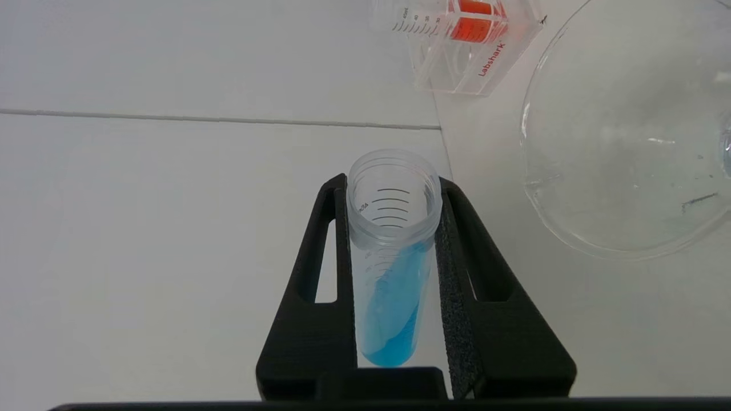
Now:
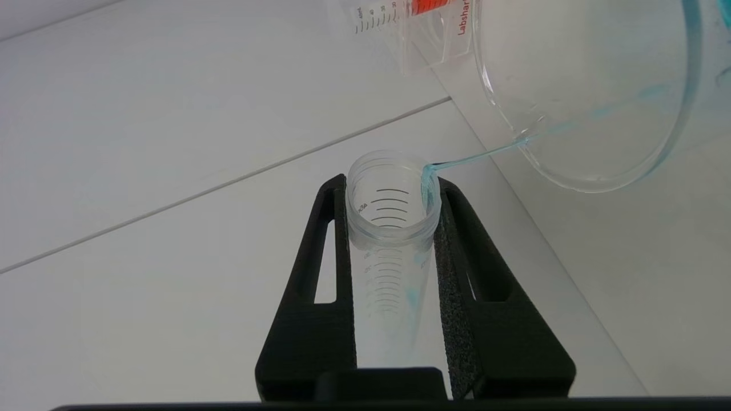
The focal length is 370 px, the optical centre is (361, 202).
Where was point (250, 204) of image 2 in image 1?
[213, 149]
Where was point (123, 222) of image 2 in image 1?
[62, 111]
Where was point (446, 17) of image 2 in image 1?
[475, 55]
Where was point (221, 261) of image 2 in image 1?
[160, 194]
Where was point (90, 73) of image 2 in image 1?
out of view
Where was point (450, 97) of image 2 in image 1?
[440, 127]
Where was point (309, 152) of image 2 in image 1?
[291, 122]
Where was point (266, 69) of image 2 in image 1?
[278, 24]
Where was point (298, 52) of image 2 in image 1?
[315, 23]
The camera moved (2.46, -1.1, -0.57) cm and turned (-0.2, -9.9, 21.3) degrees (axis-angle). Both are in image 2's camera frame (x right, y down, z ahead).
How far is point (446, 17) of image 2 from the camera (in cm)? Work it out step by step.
Same point in image 1: (475, 55)
Lens distortion: small
With the camera's turn undone = (475, 55) rotated by (0.2, 9.9, -21.3) degrees = (481, 0)
Shift in x = 481 − 446 = 35 px
Pixels from centre = 481 − 361 = 120 px
Depth = (focal length × move right − pixels from centre × move ahead) / shift = (370 × 2.46 − 120 × (-0.57)) / 35 = (910.2 − (-68.4)) / 35 = 978.6 / 35 = 28.0 cm
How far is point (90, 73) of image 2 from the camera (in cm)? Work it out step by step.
Same point in image 1: out of view, so can't triangulate
Estimated depth ≈ 49.1 cm
